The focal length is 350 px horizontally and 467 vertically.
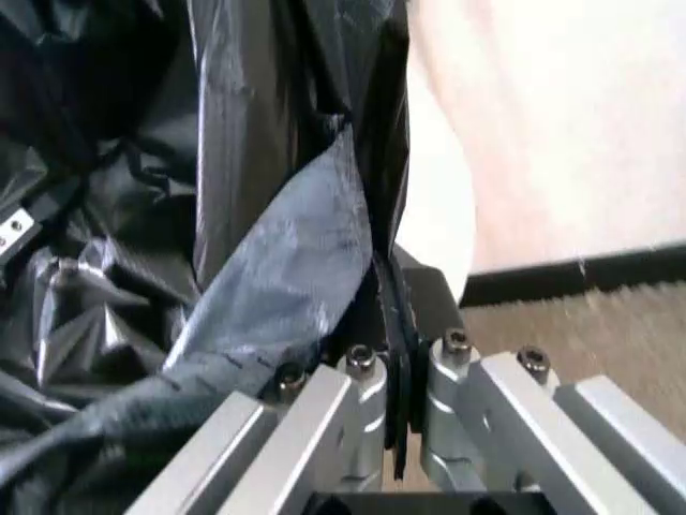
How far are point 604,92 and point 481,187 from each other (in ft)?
0.473

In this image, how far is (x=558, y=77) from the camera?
36.1 cm

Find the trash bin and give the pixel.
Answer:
(445,205)

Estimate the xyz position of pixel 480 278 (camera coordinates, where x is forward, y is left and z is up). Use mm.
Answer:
(536, -216, -19)

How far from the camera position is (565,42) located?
343mm

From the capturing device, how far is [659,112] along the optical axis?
0.352m

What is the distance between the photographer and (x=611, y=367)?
43.5cm

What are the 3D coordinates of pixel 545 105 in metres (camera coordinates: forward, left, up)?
(0.380, -0.224, 0.128)

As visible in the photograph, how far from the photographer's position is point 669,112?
35.0 centimetres

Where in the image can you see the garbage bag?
(214, 215)

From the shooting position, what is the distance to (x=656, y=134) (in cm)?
36.4

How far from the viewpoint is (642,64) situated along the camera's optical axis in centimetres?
33.6

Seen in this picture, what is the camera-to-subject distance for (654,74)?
33.6 cm

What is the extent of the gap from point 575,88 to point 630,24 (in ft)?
0.183

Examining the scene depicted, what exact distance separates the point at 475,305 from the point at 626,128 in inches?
10.48
